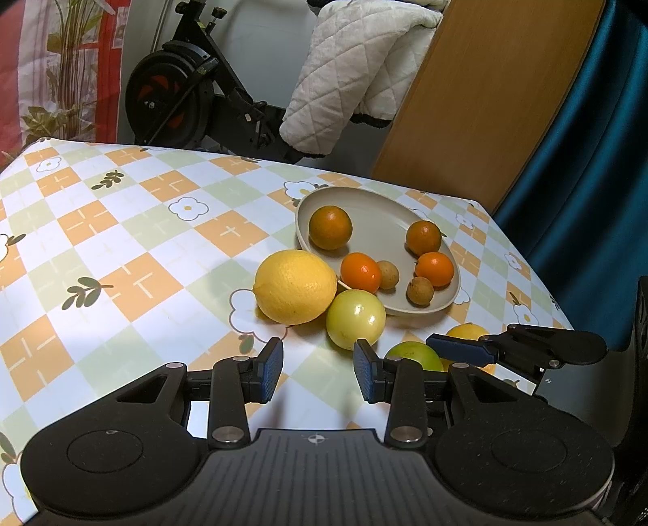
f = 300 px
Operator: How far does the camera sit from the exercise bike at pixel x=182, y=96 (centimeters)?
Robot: That's 89.8 centimeters.
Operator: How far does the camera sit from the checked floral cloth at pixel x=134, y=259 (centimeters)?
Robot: That's 23.1 centimeters.
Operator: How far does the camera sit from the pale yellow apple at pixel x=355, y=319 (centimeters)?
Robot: That's 21.7 centimeters.
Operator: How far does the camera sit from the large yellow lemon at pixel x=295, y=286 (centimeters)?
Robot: That's 20.8 centimeters.
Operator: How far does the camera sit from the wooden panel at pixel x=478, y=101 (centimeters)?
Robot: That's 48.5 centimeters.
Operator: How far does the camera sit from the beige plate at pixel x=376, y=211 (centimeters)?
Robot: That's 38.6 centimeters.
